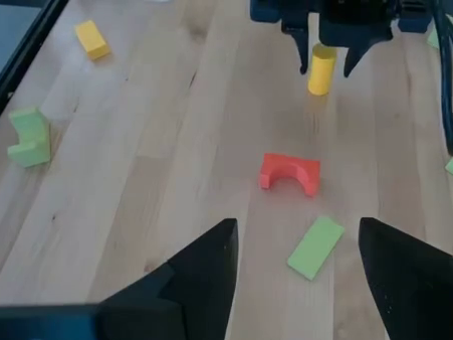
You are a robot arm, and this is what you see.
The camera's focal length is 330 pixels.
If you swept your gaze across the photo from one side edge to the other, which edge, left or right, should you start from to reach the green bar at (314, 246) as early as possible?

right

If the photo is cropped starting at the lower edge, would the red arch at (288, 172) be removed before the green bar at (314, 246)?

no

